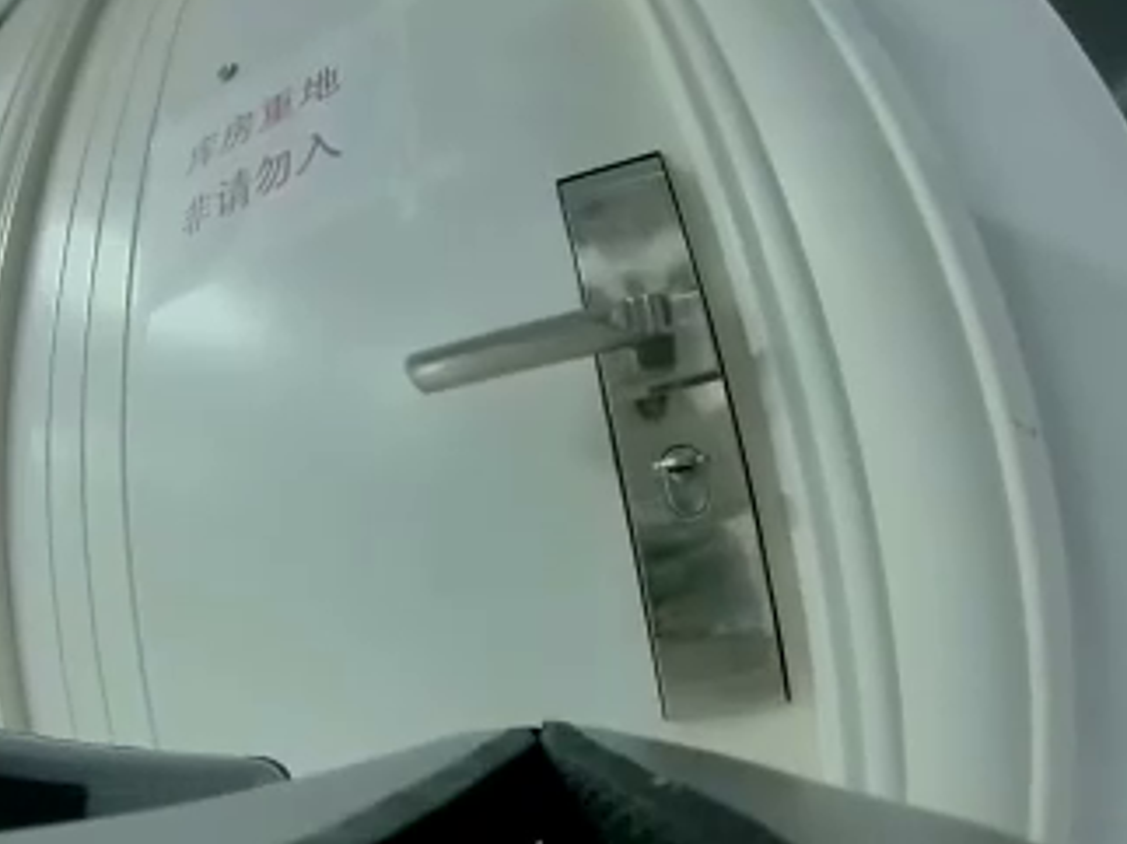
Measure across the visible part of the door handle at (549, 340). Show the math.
Actual span ≈ 12.6 cm
Opposite edges: (412, 354), (674, 329)
Span in the image = √((674 - 412)² + (354 - 329)²) = 263 px
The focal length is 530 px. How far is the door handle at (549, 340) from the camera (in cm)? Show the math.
Depth = focal length · actual span / span in the image = 530 · 12.6 / 263 = 25.4 cm
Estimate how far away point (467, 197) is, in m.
0.330
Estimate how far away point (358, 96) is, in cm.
36.8
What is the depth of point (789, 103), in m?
0.235
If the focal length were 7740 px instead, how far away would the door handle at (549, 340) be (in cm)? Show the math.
Depth = focal length · actual span / span in the image = 7740 · 12.6 / 263 = 370.8 cm
